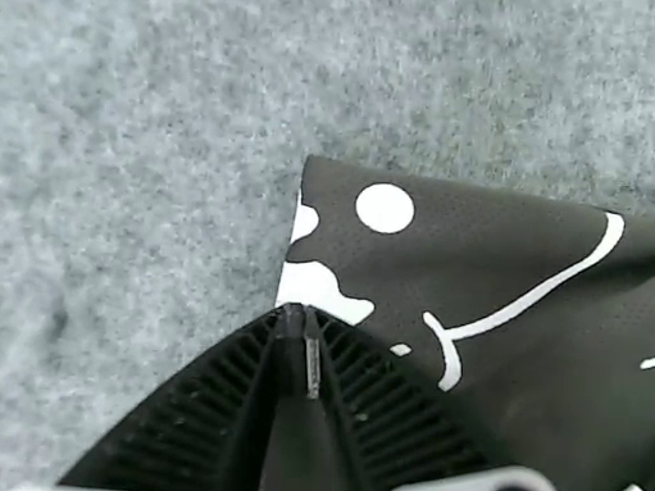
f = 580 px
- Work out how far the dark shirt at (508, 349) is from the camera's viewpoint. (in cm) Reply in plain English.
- Close to 14 centimetres.
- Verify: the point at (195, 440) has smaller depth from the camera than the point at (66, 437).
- yes
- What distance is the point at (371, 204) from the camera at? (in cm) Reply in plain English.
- About 13 centimetres.
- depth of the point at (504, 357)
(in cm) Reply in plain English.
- Estimated at 14 centimetres.
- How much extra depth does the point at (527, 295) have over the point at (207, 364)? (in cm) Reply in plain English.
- The point at (527, 295) is 3 centimetres farther back.
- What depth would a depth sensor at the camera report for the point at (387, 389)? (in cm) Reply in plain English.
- Estimated at 10 centimetres.
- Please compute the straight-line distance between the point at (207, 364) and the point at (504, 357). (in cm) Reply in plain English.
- Estimated: 7 centimetres.
